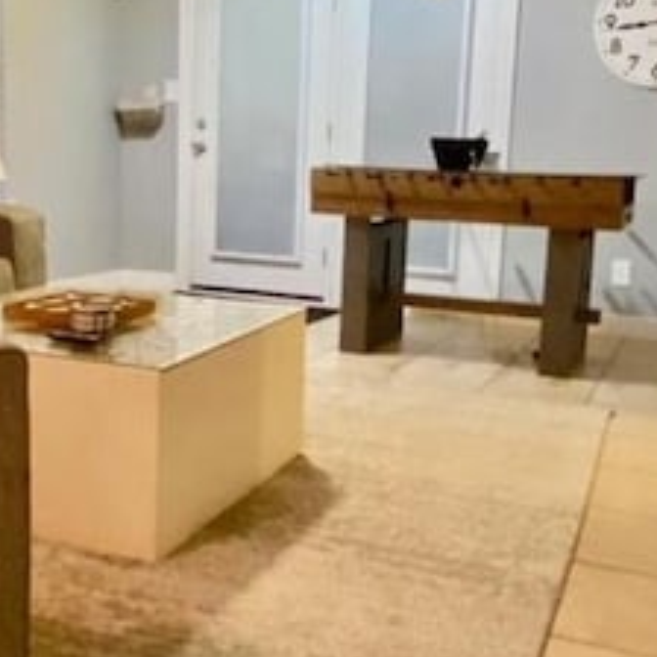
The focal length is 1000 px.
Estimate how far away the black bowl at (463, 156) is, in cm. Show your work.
Endpoints: (430, 148), (488, 149)
Actual size ≈ 24.6 cm
Size in the image = sqrt((488 - 430)^2 + (149 - 148)^2) = 58 px
Depth = focal length * actual size / size in the image = 1000 * 24.6 / 58 = 424.1 cm
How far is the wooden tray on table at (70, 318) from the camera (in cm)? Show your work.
Endpoints: (2, 311), (153, 317)
Actual size ≈ 37.8 cm
Size in the image = sqrt((153 - 2)^2 + (317 - 311)^2) = 151 px
Depth = focal length * actual size / size in the image = 1000 * 37.8 / 151 = 250.3 cm
